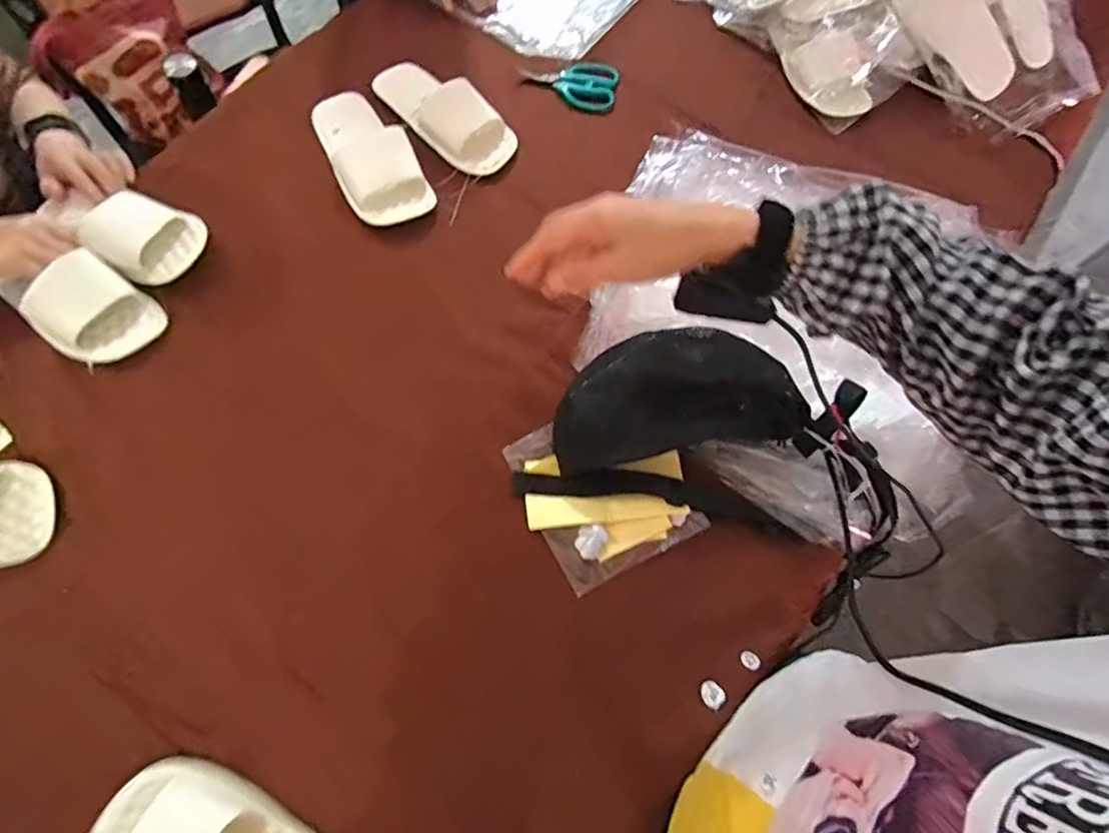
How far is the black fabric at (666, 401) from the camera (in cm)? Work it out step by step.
Opposite edges: (553, 448), (809, 406)
True span across the line of sight ≈ 28.8 cm
Span in pixels = √((809 - 553)² + (448 - 406)²) = 259 px
Focal length ≈ 580 px
Distance = focal length · true span / span in pixels = 580 · 28.8 / 259 = 64.5 cm
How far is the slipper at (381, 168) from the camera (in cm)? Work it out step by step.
Opposite edges: (341, 93), (403, 223)
True span across the line of sight ≈ 18.9 cm
Span in pixels = √((403 - 341)² + (223 - 93)²) = 144 px
Distance = focal length · true span / span in pixels = 580 · 18.9 / 144 = 76.1 cm
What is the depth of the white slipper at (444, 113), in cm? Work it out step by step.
Opposite edges: (396, 64), (503, 167)
True span across the line of sight ≈ 20.4 cm
Span in pixels = √((503 - 396)² + (167 - 64)²) = 149 px
Distance = focal length · true span / span in pixels = 580 · 20.4 / 149 = 79.4 cm
